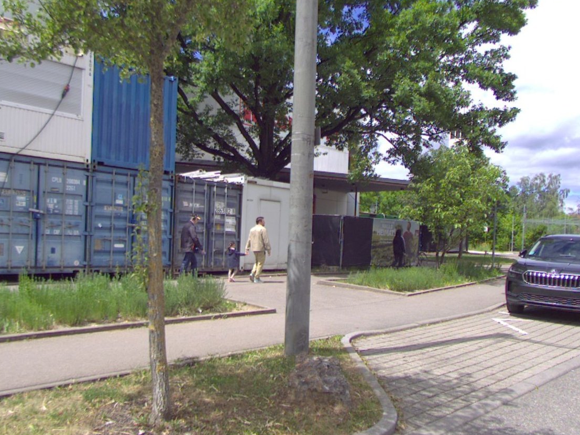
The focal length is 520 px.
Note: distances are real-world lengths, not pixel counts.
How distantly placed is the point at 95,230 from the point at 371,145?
9.58 meters

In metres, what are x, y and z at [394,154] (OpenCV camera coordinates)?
(3.91, -2.27, 20.08)

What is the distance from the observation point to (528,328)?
8831mm

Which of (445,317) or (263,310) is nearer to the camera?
(263,310)

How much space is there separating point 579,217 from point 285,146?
64.2m

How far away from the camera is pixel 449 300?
11.6 meters

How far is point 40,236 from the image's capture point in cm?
1156

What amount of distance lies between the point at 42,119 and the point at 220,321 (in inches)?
277

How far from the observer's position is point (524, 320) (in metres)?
9.69

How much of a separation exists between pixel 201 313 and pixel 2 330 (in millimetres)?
2774

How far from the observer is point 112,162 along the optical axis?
12.8 meters

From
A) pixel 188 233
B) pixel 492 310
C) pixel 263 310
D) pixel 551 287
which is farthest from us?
pixel 188 233

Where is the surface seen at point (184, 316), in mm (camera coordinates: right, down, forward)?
(-1586, 1423, 7611)

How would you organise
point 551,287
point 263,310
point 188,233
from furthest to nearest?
point 188,233
point 551,287
point 263,310

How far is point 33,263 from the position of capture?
1139 centimetres

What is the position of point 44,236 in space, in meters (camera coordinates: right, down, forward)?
(-5.65, 0.41, 11.58)

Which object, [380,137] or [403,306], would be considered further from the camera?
[380,137]

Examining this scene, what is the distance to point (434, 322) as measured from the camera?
9.04m

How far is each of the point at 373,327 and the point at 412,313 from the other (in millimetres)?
1881

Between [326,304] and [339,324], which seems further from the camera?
[326,304]

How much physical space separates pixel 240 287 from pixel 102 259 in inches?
141

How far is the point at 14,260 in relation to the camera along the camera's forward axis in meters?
11.1

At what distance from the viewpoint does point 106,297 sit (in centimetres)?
746
